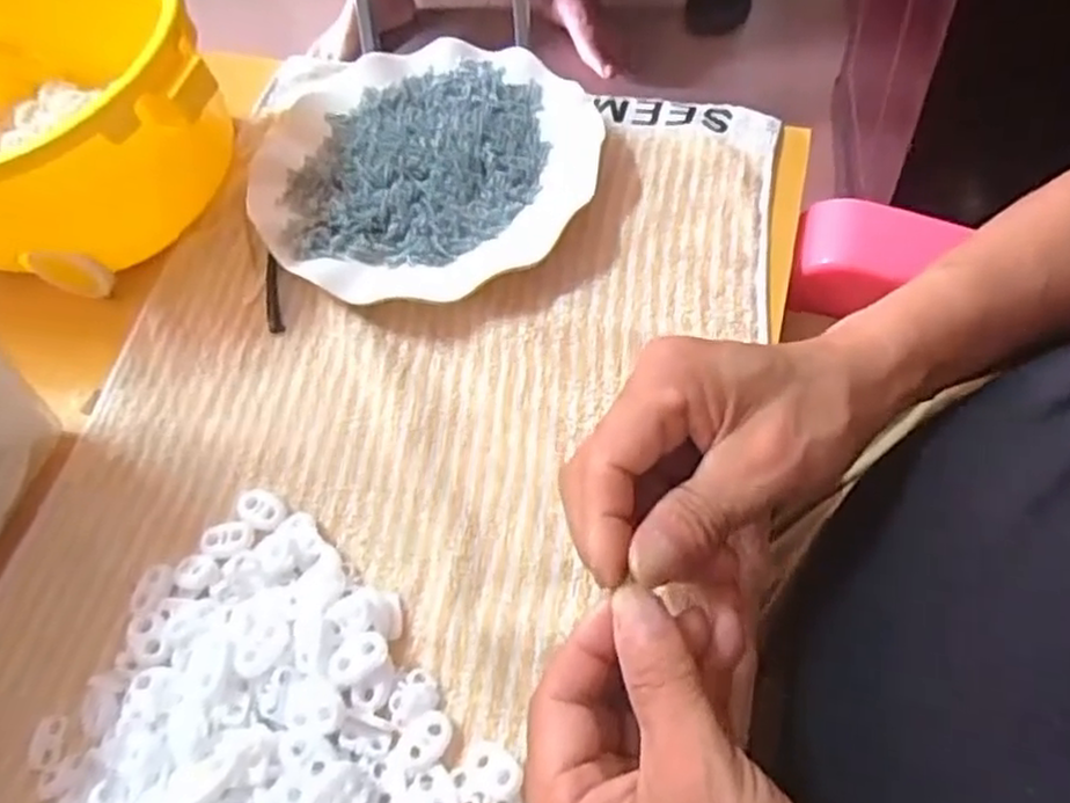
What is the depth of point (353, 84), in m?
0.44
